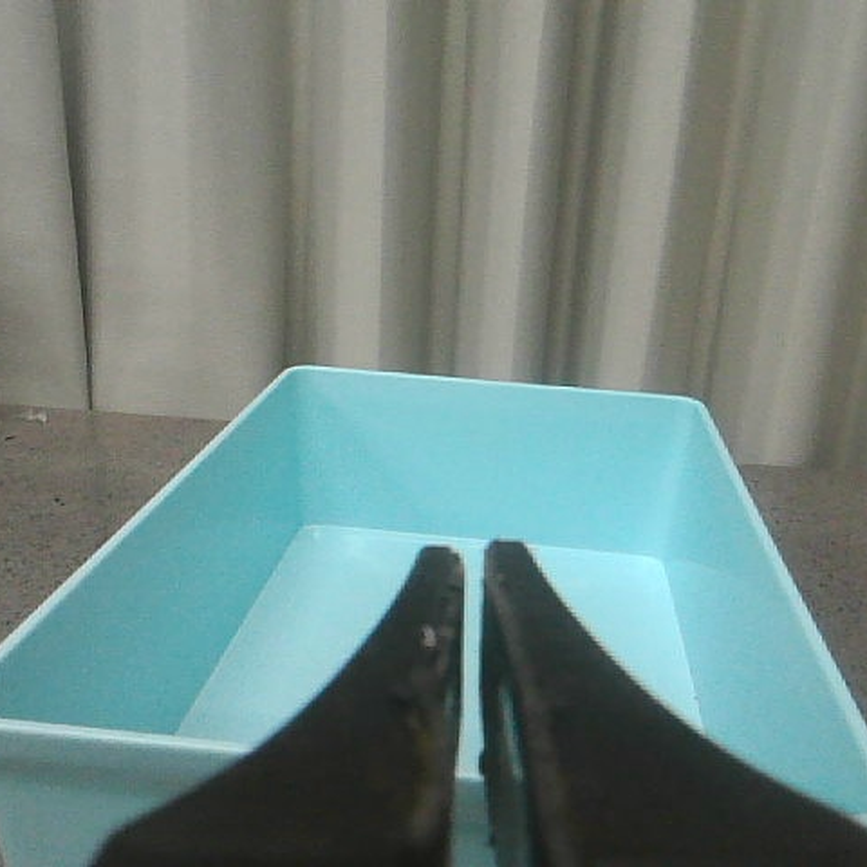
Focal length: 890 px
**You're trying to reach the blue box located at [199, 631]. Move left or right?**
Left, I think.

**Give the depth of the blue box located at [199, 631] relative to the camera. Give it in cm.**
Depth: 38.2 centimeters.

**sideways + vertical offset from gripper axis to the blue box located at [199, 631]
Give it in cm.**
Shift 11.2 centimeters to the left and 15.5 centimeters down.

